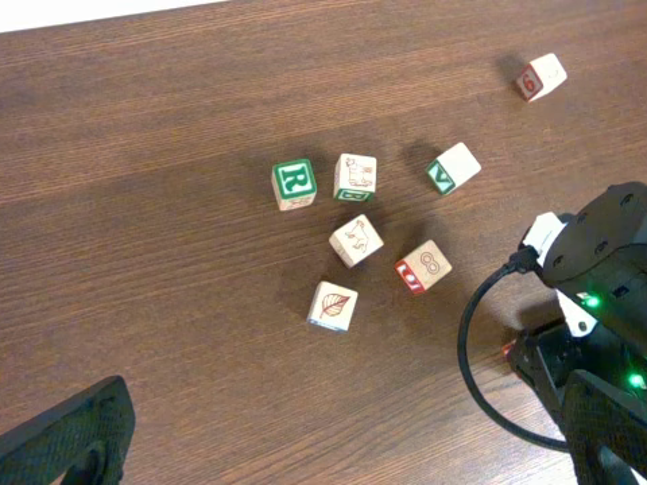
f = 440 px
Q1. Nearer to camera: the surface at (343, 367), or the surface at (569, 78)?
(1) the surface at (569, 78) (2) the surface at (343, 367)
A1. (2) the surface at (343, 367)

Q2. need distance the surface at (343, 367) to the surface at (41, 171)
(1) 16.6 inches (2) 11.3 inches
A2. (2) 11.3 inches

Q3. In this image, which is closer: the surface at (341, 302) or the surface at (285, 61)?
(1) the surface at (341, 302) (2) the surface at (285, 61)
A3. (1) the surface at (341, 302)

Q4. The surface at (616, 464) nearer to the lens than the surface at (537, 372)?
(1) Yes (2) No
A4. (1) Yes

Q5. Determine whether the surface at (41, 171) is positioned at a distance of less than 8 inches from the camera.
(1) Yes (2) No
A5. (2) No

